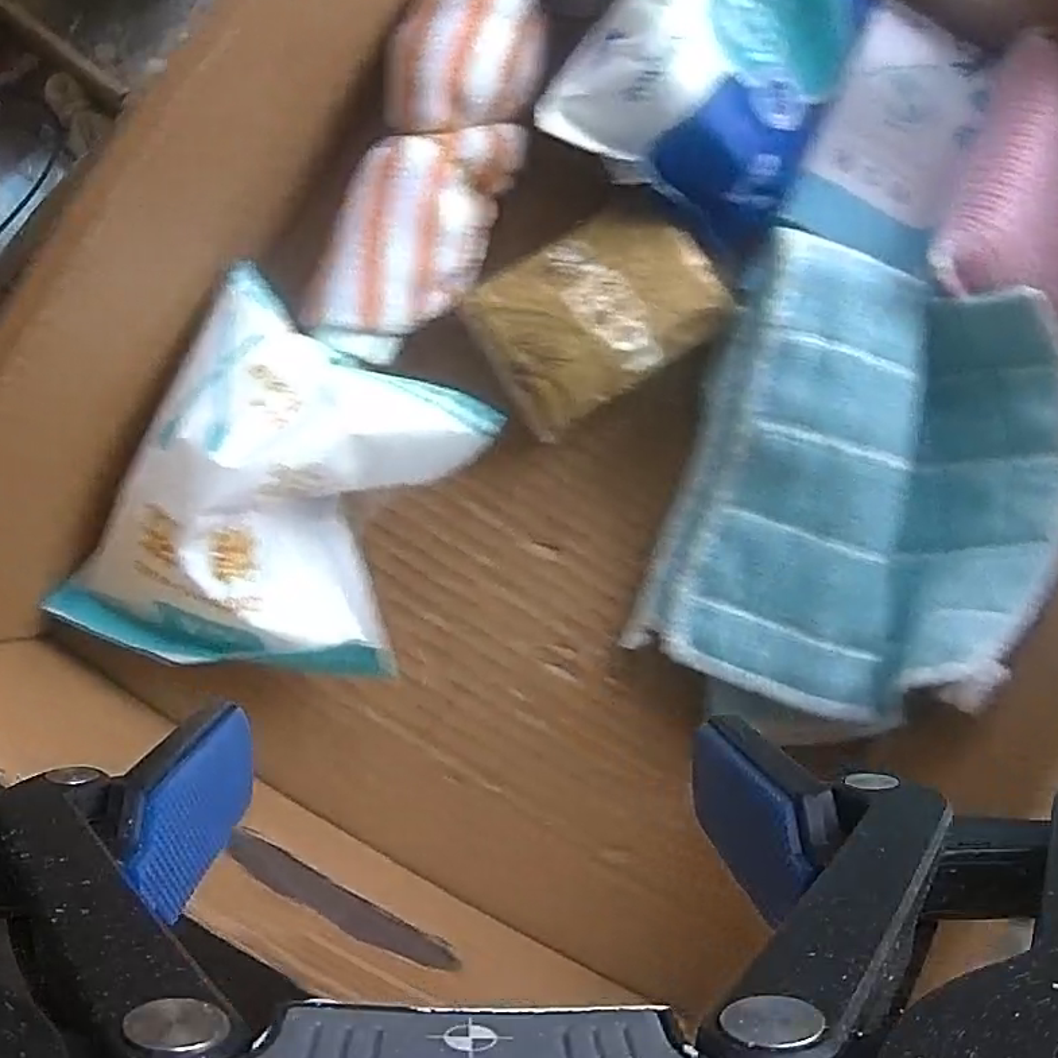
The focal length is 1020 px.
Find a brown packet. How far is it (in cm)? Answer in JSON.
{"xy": [577, 324], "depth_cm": 30.1}
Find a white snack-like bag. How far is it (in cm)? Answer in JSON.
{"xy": [225, 554], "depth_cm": 28.1}
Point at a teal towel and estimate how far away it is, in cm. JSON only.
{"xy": [869, 524], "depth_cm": 29.2}
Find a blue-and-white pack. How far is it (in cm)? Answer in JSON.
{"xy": [705, 80], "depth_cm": 27.2}
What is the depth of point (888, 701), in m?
0.289
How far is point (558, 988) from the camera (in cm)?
28.5
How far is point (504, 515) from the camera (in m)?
0.327
